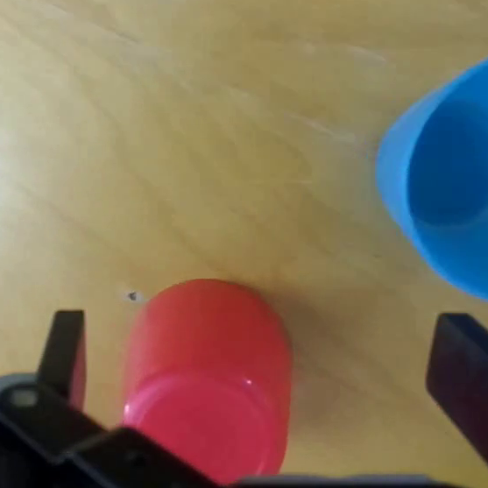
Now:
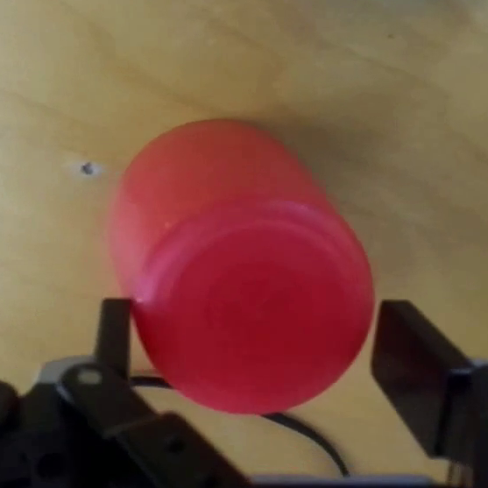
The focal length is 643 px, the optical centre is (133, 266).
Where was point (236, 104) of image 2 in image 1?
[252, 277]
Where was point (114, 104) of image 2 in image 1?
[162, 256]
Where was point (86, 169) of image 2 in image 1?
[131, 296]
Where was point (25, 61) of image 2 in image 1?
[105, 212]
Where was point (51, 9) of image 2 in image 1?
[132, 181]
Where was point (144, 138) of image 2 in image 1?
[179, 285]
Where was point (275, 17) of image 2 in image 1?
[293, 223]
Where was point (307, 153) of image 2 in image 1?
[298, 325]
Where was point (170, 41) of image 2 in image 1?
[212, 222]
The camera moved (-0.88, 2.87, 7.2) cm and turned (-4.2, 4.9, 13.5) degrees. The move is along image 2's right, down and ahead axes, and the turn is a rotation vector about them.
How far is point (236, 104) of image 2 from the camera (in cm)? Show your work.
Same point in image 1: (252, 277)
Lens distortion: small
With the camera's turn undone = (252, 277) rotated by (4.2, -4.9, -13.5) degrees = (190, 209)
Parallax in y = 209 - 104 = 105 px
Pixels from centre = 209 - 266 = -57 px
Depth = (focal length × move down - pixels from centre × move ahead) / parallax = (643 × 2.87 - (-57) × 7.2) / 105 = (1845.41 - (-410.4)) / 105 = 2255.81 / 105 = 21.5 cm
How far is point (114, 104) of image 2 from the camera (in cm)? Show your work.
Same point in image 1: (162, 256)
Lens distortion: small
With the camera's turn undone = (162, 256) rotated by (4.2, -4.9, -13.5) degrees = (99, 209)
Parallax in y = 209 - 104 = 105 px
Pixels from centre = 209 - 266 = -57 px
Depth = (focal length × move down - pixels from centre × move ahead) / parallax = (643 × 2.87 - (-57) × 7.2) / 105 = (1845.41 - (-410.4)) / 105 = 2255.81 / 105 = 21.5 cm
